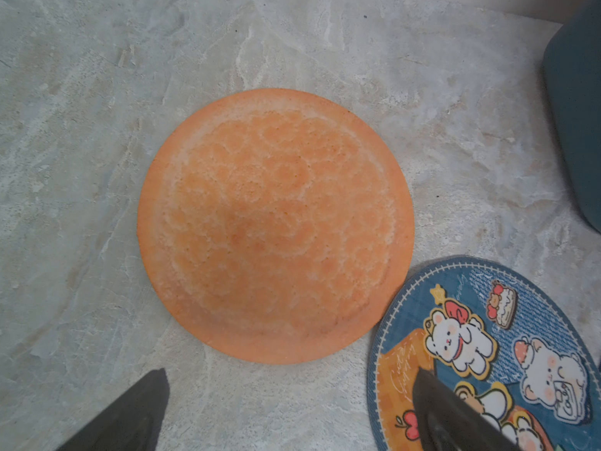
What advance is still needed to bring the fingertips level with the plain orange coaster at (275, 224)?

10.7 centimetres

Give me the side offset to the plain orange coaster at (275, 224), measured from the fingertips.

1.4 centimetres to the left

